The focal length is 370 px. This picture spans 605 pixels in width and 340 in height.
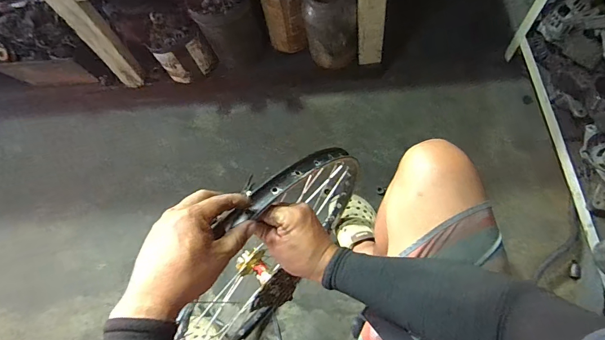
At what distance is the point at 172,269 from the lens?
15.09 inches

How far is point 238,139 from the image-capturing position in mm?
1170

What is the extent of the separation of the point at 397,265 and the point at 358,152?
65.9 cm

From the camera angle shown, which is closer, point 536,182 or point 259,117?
point 536,182

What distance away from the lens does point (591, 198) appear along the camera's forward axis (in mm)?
802

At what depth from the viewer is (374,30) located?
0.968m

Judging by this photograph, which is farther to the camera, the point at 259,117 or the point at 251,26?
the point at 259,117

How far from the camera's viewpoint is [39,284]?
1.107 metres

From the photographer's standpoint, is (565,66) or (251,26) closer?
(565,66)

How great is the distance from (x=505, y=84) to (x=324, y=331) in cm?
92.1

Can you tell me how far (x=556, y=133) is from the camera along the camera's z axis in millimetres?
905

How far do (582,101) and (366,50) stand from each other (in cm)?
56.7

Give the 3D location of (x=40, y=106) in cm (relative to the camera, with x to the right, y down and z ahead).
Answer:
(-78.9, -19.8, 119.6)

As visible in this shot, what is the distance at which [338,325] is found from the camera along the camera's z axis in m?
0.949

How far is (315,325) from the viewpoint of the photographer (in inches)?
37.62

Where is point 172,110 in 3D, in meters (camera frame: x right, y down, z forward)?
(-0.413, -0.194, 1.219)

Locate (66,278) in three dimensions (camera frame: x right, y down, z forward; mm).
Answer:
(-654, 301, 1114)

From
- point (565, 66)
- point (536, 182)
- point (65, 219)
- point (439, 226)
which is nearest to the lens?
point (439, 226)

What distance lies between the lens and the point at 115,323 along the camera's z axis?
0.365 m

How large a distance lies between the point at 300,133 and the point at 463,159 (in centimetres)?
68.2

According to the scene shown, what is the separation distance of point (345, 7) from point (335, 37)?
0.080 metres

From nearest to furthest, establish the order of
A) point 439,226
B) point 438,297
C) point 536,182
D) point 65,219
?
point 438,297 → point 439,226 → point 536,182 → point 65,219

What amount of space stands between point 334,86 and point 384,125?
202 mm
